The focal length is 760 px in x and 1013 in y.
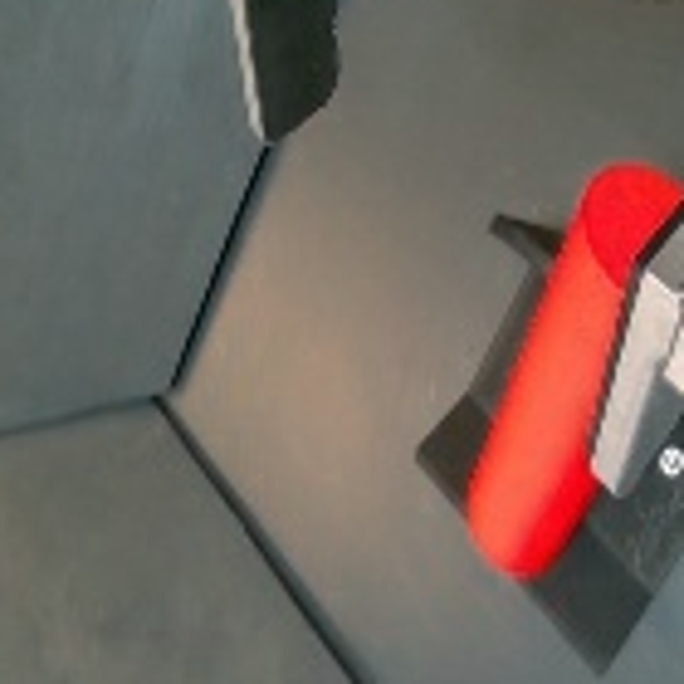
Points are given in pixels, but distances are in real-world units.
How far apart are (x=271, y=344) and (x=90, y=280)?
117 millimetres

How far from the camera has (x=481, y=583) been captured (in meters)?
0.402

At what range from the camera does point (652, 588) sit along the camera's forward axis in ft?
1.132

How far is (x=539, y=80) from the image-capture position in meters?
0.378

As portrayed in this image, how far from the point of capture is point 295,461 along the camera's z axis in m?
0.469

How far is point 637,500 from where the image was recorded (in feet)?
1.141

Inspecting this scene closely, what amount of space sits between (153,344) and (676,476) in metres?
0.326

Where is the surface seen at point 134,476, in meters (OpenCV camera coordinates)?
(-0.134, 0.066, 0.506)

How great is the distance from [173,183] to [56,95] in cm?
7.2

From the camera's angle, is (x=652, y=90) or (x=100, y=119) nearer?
(x=652, y=90)

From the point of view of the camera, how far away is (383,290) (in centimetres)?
43.1

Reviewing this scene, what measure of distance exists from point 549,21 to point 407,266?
119mm

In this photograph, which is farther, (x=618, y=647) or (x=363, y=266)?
(x=363, y=266)

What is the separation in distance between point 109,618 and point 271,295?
0.576 feet

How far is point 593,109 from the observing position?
36.3 cm

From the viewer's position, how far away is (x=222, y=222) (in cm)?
48.0

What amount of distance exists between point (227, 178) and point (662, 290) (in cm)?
38.2

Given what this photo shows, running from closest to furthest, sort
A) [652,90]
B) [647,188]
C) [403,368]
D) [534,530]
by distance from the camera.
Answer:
[647,188], [534,530], [652,90], [403,368]

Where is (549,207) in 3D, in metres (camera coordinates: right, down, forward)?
(0.104, -0.050, 0.376)

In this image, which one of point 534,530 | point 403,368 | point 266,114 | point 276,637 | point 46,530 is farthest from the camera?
point 46,530

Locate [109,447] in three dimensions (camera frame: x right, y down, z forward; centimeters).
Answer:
(-15.3, 5.3, 51.7)

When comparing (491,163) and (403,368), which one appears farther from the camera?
(403,368)

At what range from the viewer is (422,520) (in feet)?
1.379
